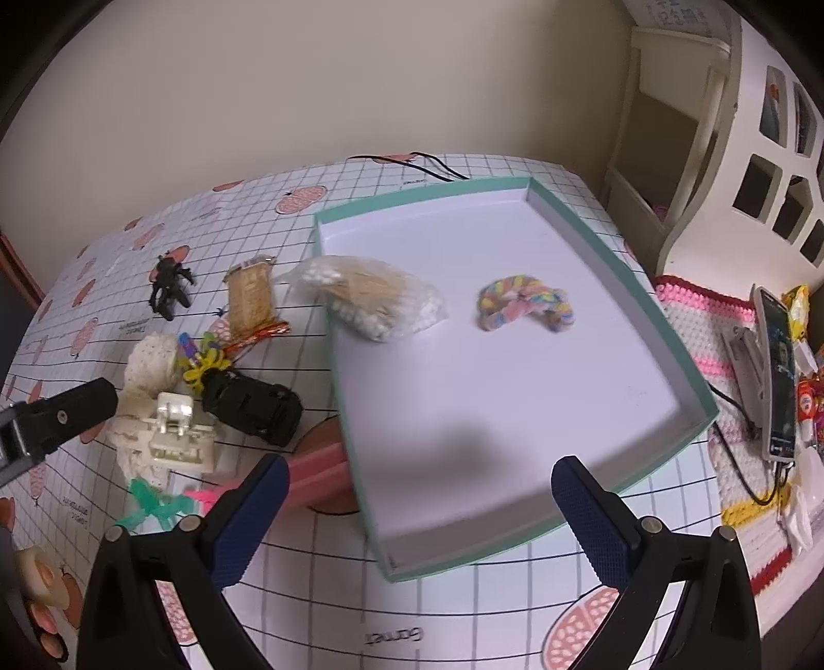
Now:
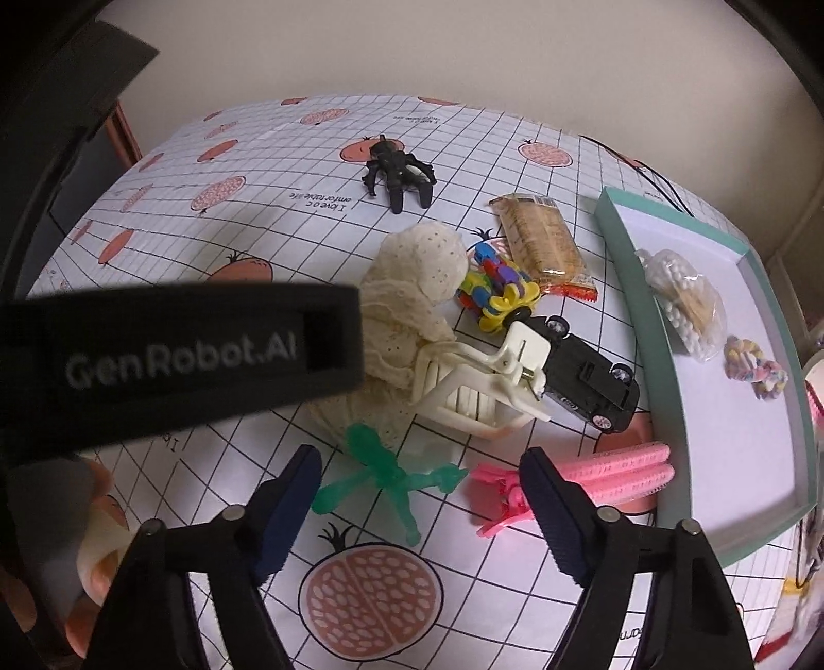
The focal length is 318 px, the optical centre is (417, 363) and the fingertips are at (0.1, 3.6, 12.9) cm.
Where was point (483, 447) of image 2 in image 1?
[210, 478]
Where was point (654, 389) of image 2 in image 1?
[335, 387]
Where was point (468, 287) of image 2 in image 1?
[180, 369]
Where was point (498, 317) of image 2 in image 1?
[196, 384]
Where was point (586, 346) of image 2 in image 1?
[252, 380]
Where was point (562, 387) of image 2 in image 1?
[231, 420]
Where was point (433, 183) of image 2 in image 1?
[192, 283]
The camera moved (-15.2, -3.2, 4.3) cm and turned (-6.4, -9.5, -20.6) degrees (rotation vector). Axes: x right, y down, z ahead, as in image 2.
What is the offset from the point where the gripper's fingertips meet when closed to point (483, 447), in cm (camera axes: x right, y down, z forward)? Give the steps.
Match in image 1: (210, 478)
Lens distortion: too large to triangulate
Estimated depth ≈ 14.9 cm
Right of the camera ≈ 3.2 cm
Down from the camera ≈ 4.1 cm
From the fingertips = (right, down, depth) - fingertips = (3.2, 4.1, 14.9) - (0.1, 3.6, 12.9) = (3.1, 0.5, 2.0) cm
Between the fingers? no
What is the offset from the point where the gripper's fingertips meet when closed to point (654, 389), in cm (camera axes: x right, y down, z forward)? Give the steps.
Match in image 1: (335, 387)
Lens distortion: too large to triangulate
Estimated depth ≈ 14.9 cm
Right of the camera ≈ 14.0 cm
Down from the camera ≈ 1.5 cm
From the fingertips = (right, down, depth) - fingertips = (14.0, 1.5, 14.9) - (0.1, 3.6, 12.9) = (13.9, -2.1, 2.0) cm
Between the fingers? no
